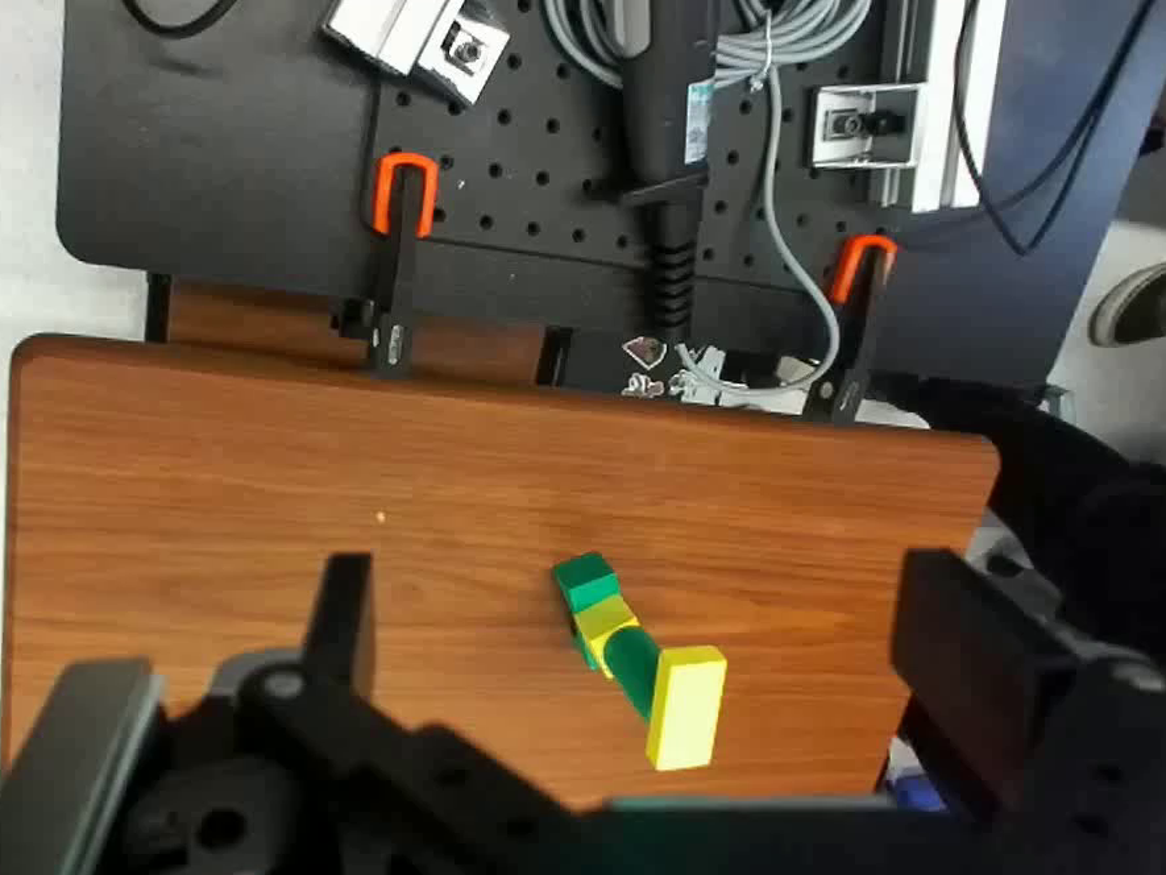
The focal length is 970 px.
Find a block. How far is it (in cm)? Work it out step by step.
Position in the image: (689, 663)
Edges: (677, 768), (694, 647)
Size in the image = sqrt((694 - 677)^2 + (768 - 647)^2) = 122 px
Real size: about 6.0 cm
Depth = focal length * real size / size in the image = 970 * 6.0 / 122 = 47.7 cm
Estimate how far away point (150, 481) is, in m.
0.506
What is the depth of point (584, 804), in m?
0.670
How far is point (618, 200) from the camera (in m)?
0.472
